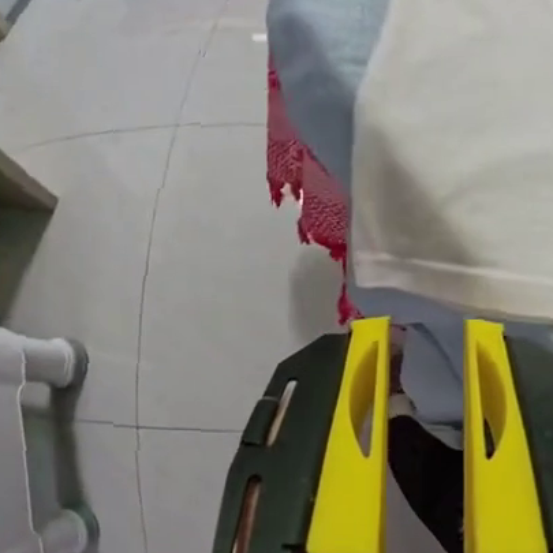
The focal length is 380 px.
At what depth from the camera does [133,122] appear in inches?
62.76

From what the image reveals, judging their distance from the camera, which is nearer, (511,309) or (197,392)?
(511,309)

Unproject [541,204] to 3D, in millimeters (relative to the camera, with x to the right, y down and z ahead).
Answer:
(198, -64, 247)

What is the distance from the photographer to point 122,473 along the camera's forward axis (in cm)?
124.7

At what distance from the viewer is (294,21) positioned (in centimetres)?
33.7

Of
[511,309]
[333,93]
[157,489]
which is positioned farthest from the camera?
[157,489]

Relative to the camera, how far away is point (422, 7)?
12.33 inches

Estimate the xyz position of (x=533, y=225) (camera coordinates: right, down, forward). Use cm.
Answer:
(18.5, -4.4, 24.2)

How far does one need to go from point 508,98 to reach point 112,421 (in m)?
1.44

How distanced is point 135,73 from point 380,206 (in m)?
1.81

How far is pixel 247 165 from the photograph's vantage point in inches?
57.72

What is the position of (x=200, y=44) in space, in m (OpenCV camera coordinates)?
(-0.425, -1.052, 1.681)

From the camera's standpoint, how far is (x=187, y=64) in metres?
1.65

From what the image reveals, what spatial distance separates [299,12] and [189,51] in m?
1.62

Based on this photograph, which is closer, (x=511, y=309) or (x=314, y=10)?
(x=511, y=309)

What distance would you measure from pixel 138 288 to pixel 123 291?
6.1 centimetres

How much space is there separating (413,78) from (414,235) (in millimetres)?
140

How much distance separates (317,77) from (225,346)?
3.493 feet

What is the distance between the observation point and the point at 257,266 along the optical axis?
1.35m

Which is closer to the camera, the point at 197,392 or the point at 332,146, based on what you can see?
the point at 332,146

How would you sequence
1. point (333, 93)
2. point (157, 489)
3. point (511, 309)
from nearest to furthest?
1. point (511, 309)
2. point (333, 93)
3. point (157, 489)

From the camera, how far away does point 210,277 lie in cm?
136.5

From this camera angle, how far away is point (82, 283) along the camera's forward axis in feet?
4.70
